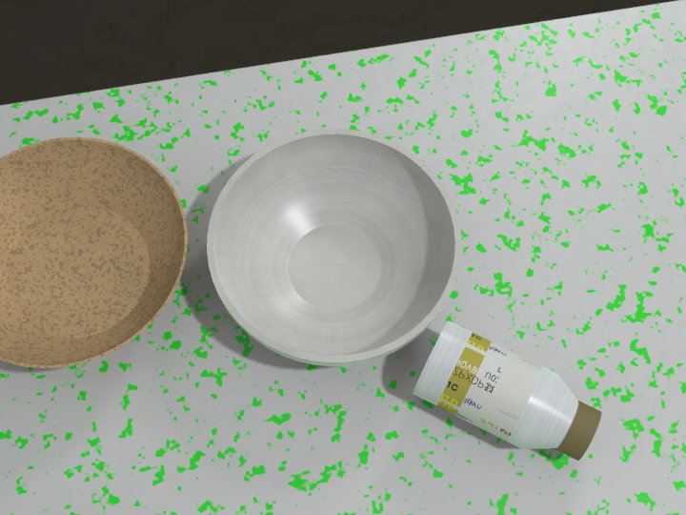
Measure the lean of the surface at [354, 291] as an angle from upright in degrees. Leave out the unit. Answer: 90
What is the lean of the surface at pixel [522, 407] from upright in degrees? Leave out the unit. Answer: 67
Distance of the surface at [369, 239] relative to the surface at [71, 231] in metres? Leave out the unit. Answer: 0.187
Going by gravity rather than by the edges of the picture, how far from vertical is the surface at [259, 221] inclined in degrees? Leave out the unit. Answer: 56
